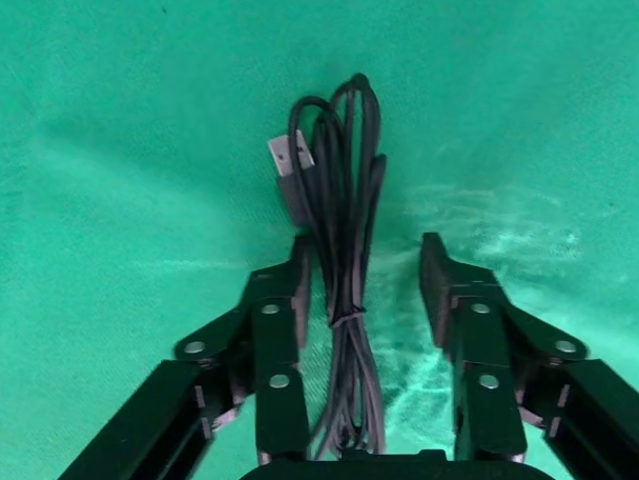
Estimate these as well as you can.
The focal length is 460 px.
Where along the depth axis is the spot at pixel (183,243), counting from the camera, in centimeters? roughly 16.0 centimeters
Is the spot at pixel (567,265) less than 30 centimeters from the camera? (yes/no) yes
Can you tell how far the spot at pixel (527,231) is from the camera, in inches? roughly 6.5 inches
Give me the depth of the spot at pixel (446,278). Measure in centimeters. roughly 13.6 centimeters
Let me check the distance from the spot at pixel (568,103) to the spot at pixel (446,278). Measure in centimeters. roughly 7.8 centimeters
